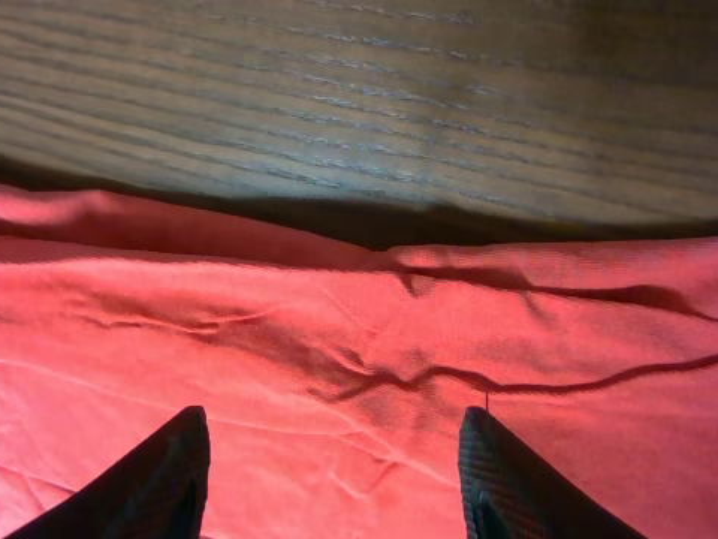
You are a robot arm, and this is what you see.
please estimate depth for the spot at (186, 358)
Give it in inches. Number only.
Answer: 6.8
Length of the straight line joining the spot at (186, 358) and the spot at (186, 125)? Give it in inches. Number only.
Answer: 3.2
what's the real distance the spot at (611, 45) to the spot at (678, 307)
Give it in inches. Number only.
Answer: 3.0
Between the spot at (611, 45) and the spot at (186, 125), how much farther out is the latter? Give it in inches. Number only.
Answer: 1.2
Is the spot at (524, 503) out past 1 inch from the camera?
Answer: Yes.
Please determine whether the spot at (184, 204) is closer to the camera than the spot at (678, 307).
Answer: No.
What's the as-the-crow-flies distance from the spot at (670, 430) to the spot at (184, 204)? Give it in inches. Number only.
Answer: 7.1
